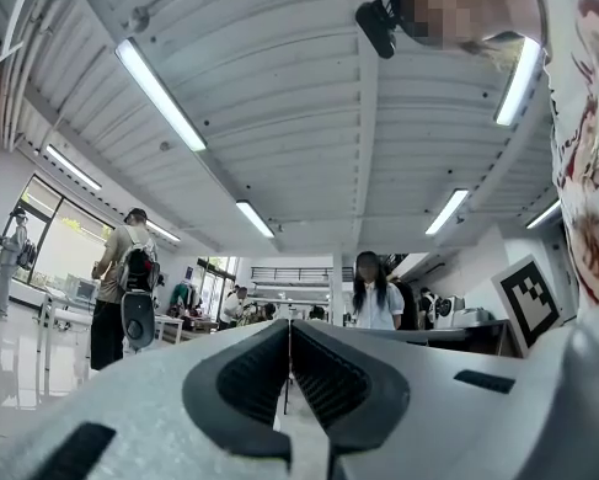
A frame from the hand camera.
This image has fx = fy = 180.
Determine whether the surface at (426, 81) is positioned farther from the camera than the surface at (299, 222).
Answer: No.
Determine whether the surface at (304, 292) is positioned farther from the camera than the surface at (427, 160).
Answer: Yes.
Determine whether the surface at (172, 117) is positioned farther from the camera than the surface at (322, 154).
Answer: No.
How far away from the viewer does the surface at (155, 165) sit?
Answer: Somewhere near 233 cm.
Next, the distance between the surface at (155, 165) and the surface at (304, 292).
Answer: Approximately 404 cm.
How far is the surface at (426, 81) located from the surface at (322, 154)?
Answer: Estimated: 140 cm.
